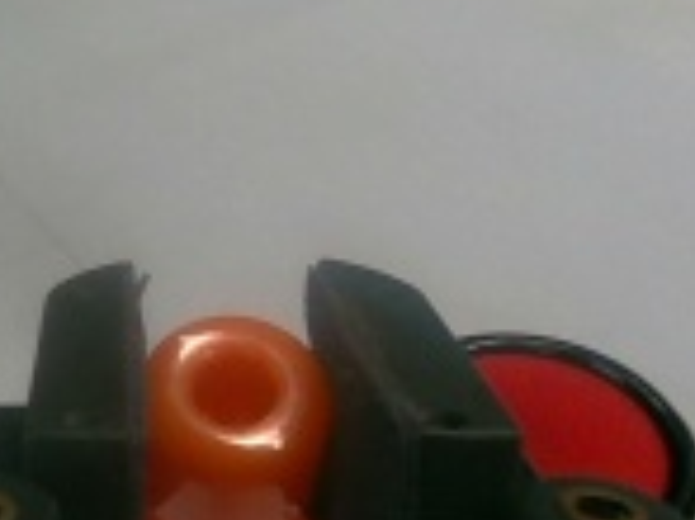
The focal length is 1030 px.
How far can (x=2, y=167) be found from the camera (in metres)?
0.34

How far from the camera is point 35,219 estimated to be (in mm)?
313

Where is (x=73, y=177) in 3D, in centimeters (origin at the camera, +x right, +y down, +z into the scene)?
(-9.1, -2.8, 33.3)

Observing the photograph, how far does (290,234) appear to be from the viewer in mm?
311

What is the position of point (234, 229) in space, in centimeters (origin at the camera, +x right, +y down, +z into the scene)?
(-3.5, -0.9, 31.3)

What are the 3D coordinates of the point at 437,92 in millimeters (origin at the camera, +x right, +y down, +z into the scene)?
(30, -59, 380)

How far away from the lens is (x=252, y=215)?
0.32 m

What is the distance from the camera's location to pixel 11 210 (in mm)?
318

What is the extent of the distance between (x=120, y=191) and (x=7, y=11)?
0.16 meters

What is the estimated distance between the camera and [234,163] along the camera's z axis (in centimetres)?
34.2

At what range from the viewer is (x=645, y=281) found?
0.30 meters

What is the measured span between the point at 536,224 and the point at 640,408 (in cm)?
8.7

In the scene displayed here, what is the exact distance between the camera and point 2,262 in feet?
0.97

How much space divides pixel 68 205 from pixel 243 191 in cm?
5.6

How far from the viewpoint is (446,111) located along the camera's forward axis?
37.0 centimetres
